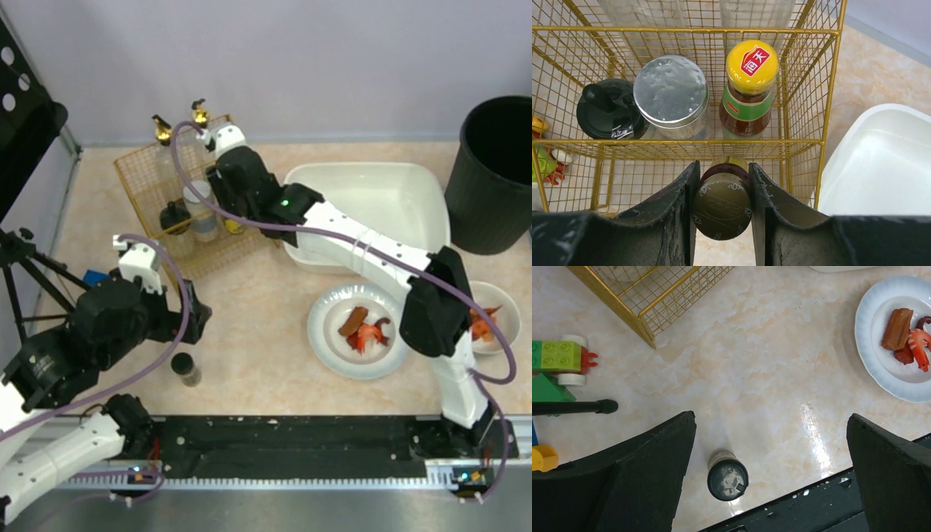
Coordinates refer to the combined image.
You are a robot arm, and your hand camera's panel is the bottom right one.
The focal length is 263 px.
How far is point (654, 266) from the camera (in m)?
0.351
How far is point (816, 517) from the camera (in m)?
0.380
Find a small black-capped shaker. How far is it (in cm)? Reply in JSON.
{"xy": [728, 474], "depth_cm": 26.2}
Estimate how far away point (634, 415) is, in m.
0.345
